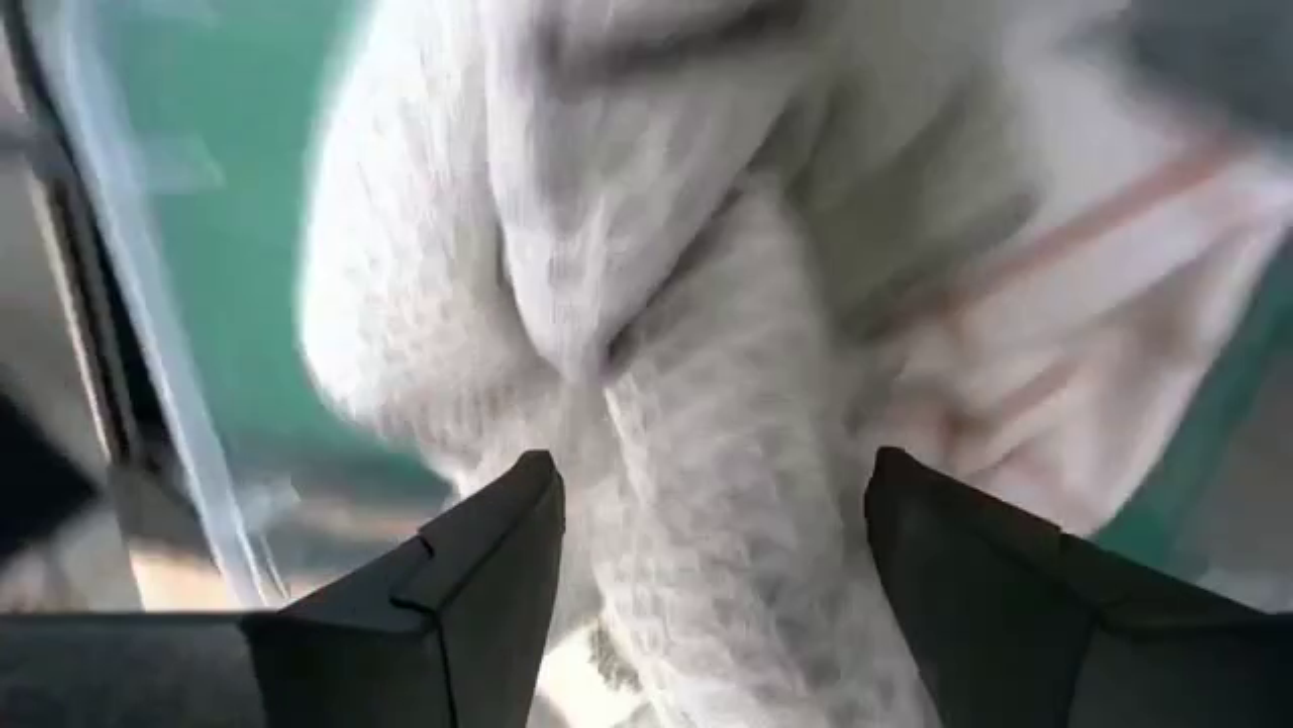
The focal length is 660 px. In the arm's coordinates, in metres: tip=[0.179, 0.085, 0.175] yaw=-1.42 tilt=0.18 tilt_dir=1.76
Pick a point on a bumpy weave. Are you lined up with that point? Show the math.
Bumpy weave: at (667, 407)
Where the gripper would land: (712, 484)
Offset right in the picture ~ -0.007 m
Offset up in the picture ~ 0.012 m
Picture right, in the arm's axes = (cos(yaw), sin(yaw)) = (cos(-1.42), sin(-1.42)) = (0.150, -0.989)
Picture up, in the arm's axes = (-sin(yaw), cos(yaw)) = (0.989, 0.150)
Move = offset right * picture right + offset up * picture up = -0.007 * (0.150, -0.989) + 0.012 * (0.989, 0.150) = (0.011, 0.009) m
Target = tip + move = (0.179, 0.085) + (0.011, 0.009) = (0.190, 0.094) m
Length of the move = sqrt(0.011**2 + 0.009**2) = 0.014 m
Lined up (within 0.02 m)? 0.014 < 0.02, so yes
